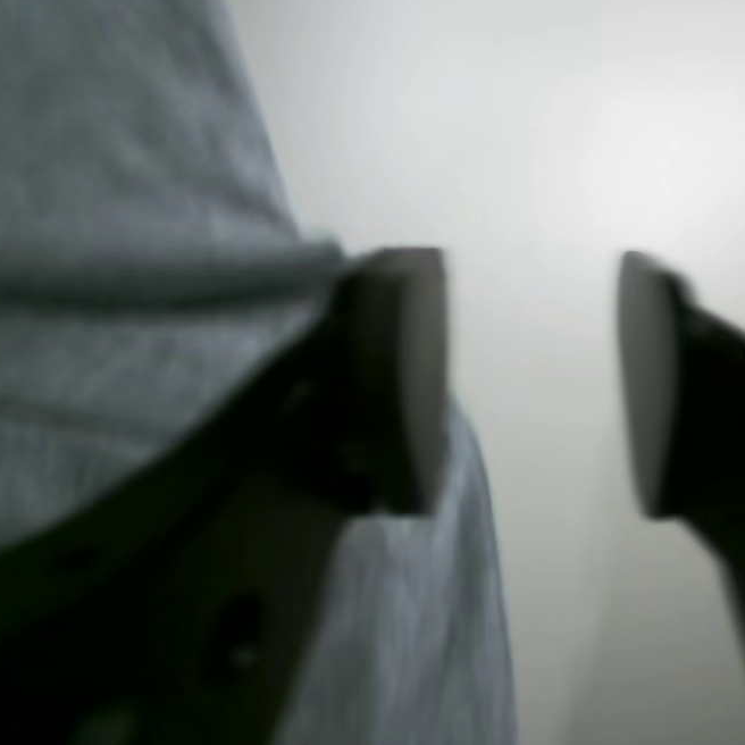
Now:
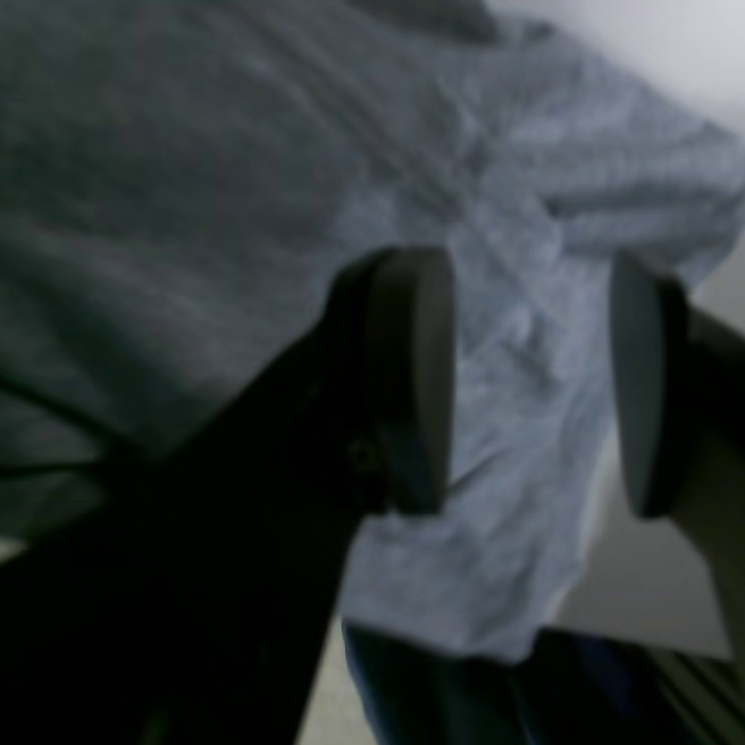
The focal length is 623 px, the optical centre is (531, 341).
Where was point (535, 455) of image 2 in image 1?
out of view
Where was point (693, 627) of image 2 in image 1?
out of view
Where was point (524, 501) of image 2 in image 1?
out of view
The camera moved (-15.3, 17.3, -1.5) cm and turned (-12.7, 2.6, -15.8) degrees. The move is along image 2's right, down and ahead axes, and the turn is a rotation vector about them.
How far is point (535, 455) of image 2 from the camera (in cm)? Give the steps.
Same point in image 1: out of view, so can't triangulate
Depth by eye ≈ 24.0 cm
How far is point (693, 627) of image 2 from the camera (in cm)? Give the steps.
Same point in image 1: out of view, so can't triangulate
Depth by eye ≈ 31.3 cm
